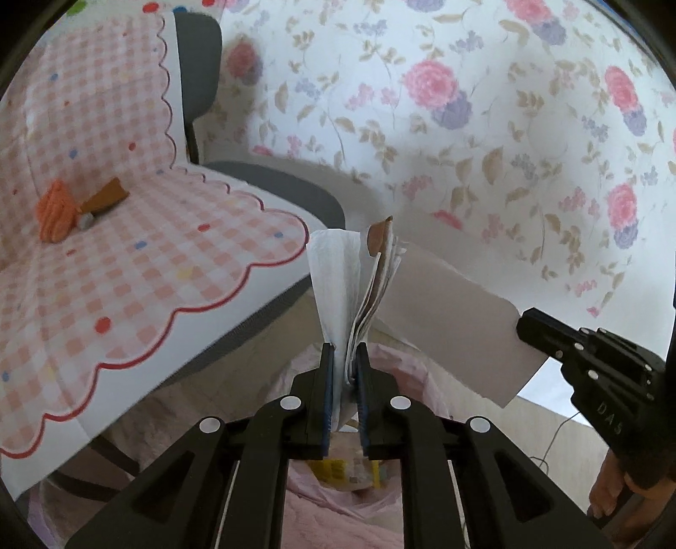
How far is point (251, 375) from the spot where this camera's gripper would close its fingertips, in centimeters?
57.2

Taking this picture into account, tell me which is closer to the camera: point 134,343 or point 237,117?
point 134,343

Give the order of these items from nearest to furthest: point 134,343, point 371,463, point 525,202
point 134,343 < point 371,463 < point 525,202

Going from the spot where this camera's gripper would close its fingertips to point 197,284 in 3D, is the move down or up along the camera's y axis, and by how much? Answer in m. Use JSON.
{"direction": "up", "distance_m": 0.038}

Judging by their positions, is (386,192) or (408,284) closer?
(408,284)

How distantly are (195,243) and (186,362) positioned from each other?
0.396ft

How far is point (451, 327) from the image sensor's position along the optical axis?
18.0 centimetres

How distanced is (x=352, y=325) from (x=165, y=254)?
7.78 inches

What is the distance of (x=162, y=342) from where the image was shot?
0.488 feet

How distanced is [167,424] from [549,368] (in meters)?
0.95

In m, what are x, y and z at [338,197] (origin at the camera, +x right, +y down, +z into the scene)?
(-0.002, -0.218, 0.609)

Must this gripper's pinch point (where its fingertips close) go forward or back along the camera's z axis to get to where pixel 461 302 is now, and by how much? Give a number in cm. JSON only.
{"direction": "forward", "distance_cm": 4.7}

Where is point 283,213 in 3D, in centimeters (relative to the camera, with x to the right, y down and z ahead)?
(-6.3, -8.3, 28.1)

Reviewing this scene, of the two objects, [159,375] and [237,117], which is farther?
[237,117]

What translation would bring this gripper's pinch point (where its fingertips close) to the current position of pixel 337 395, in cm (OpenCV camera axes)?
(0.0, 1.1, -2.6)

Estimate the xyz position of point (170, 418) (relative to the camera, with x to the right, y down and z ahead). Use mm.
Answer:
(-187, 145, 217)

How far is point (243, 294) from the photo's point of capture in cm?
19.9

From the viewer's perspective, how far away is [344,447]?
0.36 m

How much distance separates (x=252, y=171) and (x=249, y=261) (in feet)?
0.74

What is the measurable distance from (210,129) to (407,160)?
23.96 inches

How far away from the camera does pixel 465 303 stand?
175mm

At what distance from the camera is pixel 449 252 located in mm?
562

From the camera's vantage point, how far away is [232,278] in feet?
0.66

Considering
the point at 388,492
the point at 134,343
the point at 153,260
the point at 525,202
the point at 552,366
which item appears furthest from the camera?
the point at 552,366

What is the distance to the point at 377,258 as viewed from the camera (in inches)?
5.12

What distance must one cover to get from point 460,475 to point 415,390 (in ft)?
1.19

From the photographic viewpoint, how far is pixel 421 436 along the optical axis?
0.06 metres
